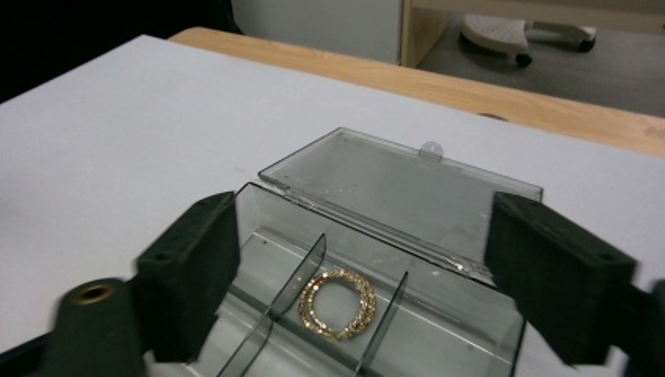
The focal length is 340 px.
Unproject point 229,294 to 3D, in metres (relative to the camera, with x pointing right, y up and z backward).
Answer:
(-0.068, -0.070, -0.225)

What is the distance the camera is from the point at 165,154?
34.0cm

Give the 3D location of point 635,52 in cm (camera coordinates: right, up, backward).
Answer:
(139.6, 62.2, -155.8)

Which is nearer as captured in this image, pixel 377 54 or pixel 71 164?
pixel 71 164

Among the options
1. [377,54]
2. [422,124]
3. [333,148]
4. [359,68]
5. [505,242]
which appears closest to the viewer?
[505,242]

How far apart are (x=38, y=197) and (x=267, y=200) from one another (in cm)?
23.8

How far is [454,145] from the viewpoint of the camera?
313 millimetres

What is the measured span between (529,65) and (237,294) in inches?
69.22

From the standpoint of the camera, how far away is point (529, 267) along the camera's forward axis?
80mm

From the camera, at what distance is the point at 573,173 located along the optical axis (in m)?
0.279

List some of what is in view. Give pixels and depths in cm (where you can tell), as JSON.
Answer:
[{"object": "box", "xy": [471, 313], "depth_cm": 20.1}, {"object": "lid", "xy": [392, 189], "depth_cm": 27.7}, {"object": "bracelet", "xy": [337, 303]}]

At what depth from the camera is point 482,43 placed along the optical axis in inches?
63.06

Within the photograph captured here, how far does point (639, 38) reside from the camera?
1.640 metres

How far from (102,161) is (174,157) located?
0.250 feet

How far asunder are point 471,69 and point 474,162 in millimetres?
1463

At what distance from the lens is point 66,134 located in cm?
38.1

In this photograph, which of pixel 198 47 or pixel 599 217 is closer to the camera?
pixel 599 217

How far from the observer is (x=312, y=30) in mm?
1554
